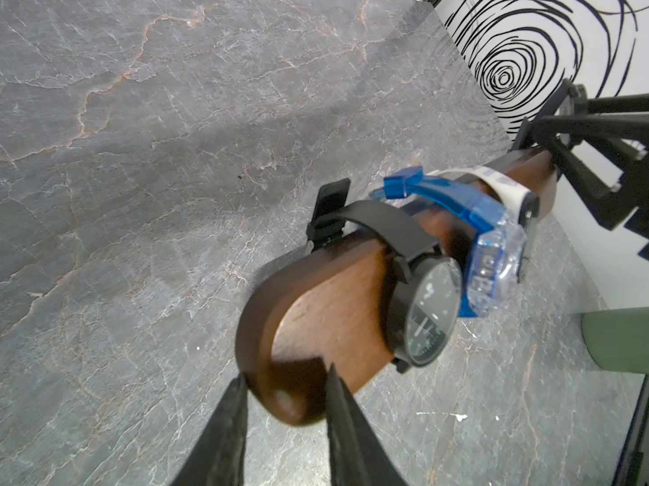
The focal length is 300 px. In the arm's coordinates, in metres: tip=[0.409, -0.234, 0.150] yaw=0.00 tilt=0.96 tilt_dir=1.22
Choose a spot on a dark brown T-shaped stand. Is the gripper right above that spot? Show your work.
Dark brown T-shaped stand: pixel (310, 324)
Going straight down, the gripper lands at: (285, 390)
Gap right in the image ≈ 0.002 m
Gap up in the image ≈ 0.018 m
Image right, in the arm's axes = (cos(yaw), sin(yaw)) = (cos(0.00), sin(0.00)) = (1.000, 0.000)
Image up, in the arm's axes = (-sin(yaw), cos(yaw)) = (0.000, 1.000)
Move = gap right × image right + gap up × image up = 0.002 × (1.000, 0.000) + 0.018 × (0.000, 1.000) = (0.002, 0.018) m
Goal = tip + move = (0.409, -0.234) + (0.002, 0.018) = (0.411, -0.216) m
Length of the move = √(0.002² + 0.018²) = 0.018 m
Lined up (within 0.02 m)? 0.018 < 0.02, so yes
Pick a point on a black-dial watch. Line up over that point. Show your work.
Black-dial watch: pixel (421, 316)
Going straight down, the gripper lands at: (285, 390)
Gap right in the image ≈ 0.045 m
Gap up in the image ≈ 0.021 m
Image right, in the arm's axes = (cos(yaw), sin(yaw)) = (cos(0.00), sin(0.00)) = (1.000, 0.000)
Image up, in the arm's axes = (-sin(yaw), cos(yaw)) = (0.000, 1.000)
Move = gap right × image right + gap up × image up = 0.045 × (1.000, 0.000) + 0.021 × (0.000, 1.000) = (0.045, 0.021) m
Goal = tip + move = (0.409, -0.234) + (0.045, 0.021) = (0.454, -0.213) m
Length of the move = √(0.045² + 0.021²) = 0.050 m
Lined up already (within 0.02 m)? 0.050 ≥ 0.02, so no
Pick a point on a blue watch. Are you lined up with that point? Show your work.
Blue watch: pixel (501, 238)
Going straight down, the gripper lands at: (285, 390)
Gap right in the image ≈ 0.080 m
Gap up in the image ≈ 0.050 m
Image right, in the arm's axes = (cos(yaw), sin(yaw)) = (cos(0.00), sin(0.00)) = (1.000, 0.000)
Image up, in the arm's axes = (-sin(yaw), cos(yaw)) = (0.000, 1.000)
Move = gap right × image right + gap up × image up = 0.080 × (1.000, 0.000) + 0.050 × (0.000, 1.000) = (0.080, 0.050) m
Goal = tip + move = (0.409, -0.234) + (0.080, 0.050) = (0.489, -0.184) m
Length of the move = √(0.080² + 0.050²) = 0.094 m
Lined up (within 0.02 m)? 0.094 ≥ 0.02, so no
